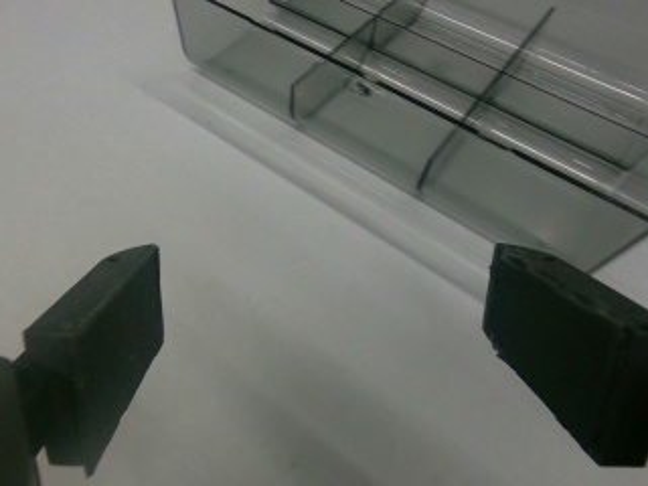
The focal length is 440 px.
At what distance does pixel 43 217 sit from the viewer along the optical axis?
0.154 metres

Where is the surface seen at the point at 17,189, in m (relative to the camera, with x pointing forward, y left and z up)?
(0.159, 0.118, 0.021)

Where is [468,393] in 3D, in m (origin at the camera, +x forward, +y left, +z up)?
(0.139, -0.044, -0.046)

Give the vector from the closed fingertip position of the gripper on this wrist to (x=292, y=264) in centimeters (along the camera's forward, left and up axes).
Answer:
(4.3, 0.9, -0.1)

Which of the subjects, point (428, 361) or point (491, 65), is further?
point (491, 65)

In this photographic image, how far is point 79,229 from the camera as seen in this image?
153mm

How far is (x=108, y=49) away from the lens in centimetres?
20.7

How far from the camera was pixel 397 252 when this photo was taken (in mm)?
163

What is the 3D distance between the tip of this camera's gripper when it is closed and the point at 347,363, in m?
0.042

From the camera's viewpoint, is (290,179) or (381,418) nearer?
(381,418)

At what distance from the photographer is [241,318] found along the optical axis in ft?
0.468

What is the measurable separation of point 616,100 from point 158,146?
0.700 ft

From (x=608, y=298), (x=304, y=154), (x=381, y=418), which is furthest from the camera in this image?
(x=304, y=154)

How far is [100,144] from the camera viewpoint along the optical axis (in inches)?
6.88

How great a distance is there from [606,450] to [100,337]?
0.253 ft

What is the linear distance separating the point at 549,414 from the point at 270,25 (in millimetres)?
209

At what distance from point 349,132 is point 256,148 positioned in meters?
0.041

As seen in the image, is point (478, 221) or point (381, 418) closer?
point (381, 418)

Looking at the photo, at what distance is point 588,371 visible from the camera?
0.238ft

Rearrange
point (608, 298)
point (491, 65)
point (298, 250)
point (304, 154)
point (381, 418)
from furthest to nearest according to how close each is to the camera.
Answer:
point (491, 65), point (304, 154), point (298, 250), point (381, 418), point (608, 298)

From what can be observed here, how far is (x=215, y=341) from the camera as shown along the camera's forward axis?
0.451 ft

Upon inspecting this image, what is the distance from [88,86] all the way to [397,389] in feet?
0.605

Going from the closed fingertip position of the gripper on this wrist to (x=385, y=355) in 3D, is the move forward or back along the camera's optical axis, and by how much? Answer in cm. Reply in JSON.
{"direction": "forward", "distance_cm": 2.9}

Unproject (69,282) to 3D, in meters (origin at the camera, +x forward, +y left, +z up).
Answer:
(0.141, 0.086, -0.013)

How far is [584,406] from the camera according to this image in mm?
72

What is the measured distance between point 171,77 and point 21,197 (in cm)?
8.6

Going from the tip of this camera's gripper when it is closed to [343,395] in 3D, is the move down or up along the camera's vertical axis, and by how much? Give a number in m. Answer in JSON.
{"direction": "down", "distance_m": 0.040}
